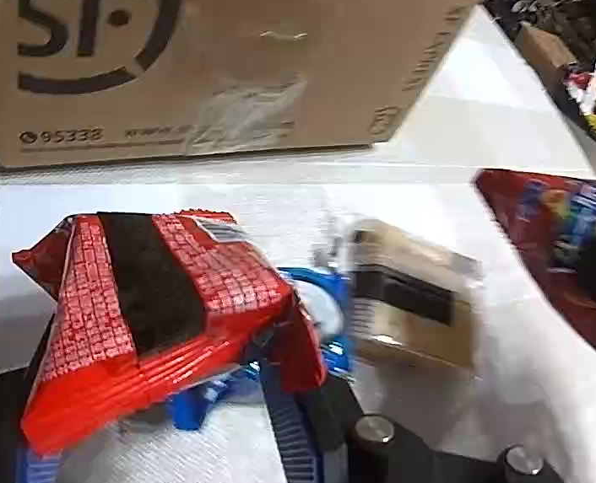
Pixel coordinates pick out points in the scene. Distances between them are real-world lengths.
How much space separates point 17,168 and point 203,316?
16.7 centimetres

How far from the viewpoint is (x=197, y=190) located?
0.244 metres

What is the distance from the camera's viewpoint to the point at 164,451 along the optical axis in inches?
7.01

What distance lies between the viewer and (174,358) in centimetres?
8.6

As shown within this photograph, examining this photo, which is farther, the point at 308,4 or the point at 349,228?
the point at 349,228

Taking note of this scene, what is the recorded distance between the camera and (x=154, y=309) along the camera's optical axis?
9.3cm

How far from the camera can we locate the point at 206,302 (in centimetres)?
9.5

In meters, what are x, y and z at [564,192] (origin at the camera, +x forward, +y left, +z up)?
(0.186, -0.106, 0.016)

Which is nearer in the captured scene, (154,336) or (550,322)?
(154,336)

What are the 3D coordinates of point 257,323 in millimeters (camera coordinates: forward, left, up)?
(97, 7, -15)

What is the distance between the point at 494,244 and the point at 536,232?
12.6 centimetres

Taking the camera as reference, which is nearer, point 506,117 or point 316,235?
point 316,235

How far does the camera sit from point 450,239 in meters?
0.298

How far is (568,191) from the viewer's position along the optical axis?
0.606ft

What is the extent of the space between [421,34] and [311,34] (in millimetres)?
61

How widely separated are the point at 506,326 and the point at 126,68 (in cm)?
24.1

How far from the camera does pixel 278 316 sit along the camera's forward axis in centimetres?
9.9

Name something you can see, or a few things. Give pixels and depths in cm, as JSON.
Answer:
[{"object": "red packet", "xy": [160, 315], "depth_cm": 9.2}, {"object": "box", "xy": [186, 37], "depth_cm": 17.8}]
